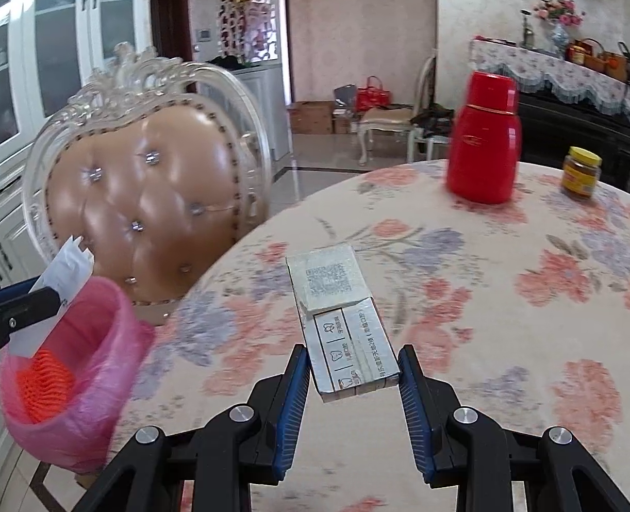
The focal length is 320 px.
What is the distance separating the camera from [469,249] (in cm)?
40.4

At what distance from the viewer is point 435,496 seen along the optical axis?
0.555 ft

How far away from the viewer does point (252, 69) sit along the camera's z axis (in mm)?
2657

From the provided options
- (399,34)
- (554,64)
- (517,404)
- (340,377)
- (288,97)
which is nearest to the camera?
(340,377)

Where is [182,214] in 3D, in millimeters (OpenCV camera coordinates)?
(-243, -77, 543)

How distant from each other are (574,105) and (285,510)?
2.612 m

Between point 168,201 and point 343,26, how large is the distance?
382.0 centimetres

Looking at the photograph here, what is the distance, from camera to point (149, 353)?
12.07 inches

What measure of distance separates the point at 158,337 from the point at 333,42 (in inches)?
160.53

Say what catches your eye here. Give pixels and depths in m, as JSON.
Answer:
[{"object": "flat white cardboard box", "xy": [340, 318], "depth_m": 0.124}, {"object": "red thermos", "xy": [483, 138], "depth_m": 0.457}, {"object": "yellow-lidded jar", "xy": [581, 171], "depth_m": 0.486}, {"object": "floral table", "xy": [558, 349], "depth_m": 0.251}]

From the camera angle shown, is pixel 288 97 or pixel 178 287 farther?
pixel 288 97

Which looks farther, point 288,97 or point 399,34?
point 288,97

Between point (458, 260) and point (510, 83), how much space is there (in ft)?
1.089

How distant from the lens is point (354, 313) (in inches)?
4.90

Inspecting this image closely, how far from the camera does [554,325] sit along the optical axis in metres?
0.278

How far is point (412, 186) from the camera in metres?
0.578

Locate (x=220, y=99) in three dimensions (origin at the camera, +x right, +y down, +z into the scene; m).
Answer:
(-0.180, -0.288, 0.518)

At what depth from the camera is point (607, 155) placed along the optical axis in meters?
1.499
